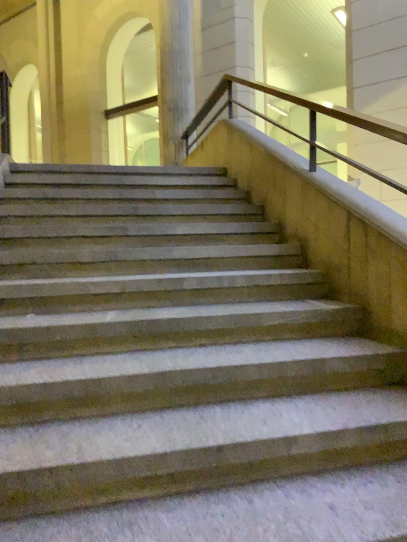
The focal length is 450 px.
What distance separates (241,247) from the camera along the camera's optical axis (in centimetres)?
281

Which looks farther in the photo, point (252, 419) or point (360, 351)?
point (360, 351)

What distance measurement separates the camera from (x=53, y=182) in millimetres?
3613

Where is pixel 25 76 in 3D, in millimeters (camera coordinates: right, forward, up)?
(-1609, 4086, 1717)

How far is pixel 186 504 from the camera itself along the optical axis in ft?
4.28

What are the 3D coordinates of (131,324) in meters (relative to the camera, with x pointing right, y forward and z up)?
(-0.32, 2.00, -0.26)

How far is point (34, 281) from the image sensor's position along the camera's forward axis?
7.35 ft

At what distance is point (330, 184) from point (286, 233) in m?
0.47

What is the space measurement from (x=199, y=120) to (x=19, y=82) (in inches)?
73.0

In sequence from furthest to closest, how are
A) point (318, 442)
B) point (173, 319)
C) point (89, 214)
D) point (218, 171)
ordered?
point (218, 171) → point (89, 214) → point (173, 319) → point (318, 442)

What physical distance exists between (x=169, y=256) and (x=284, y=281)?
0.68 meters

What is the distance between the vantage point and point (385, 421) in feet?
4.99

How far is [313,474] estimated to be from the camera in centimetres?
146

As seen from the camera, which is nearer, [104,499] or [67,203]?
[104,499]

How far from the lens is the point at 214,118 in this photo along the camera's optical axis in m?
4.74

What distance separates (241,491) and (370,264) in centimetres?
123

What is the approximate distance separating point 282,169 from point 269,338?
1.45 meters

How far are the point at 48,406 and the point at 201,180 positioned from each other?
2765 mm

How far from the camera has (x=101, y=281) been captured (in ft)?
7.61

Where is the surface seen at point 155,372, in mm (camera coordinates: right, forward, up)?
(-177, 1665, -399)

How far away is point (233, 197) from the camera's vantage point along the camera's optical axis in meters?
3.72

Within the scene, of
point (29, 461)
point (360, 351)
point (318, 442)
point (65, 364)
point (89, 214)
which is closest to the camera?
point (29, 461)

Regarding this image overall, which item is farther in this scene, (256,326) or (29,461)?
(256,326)
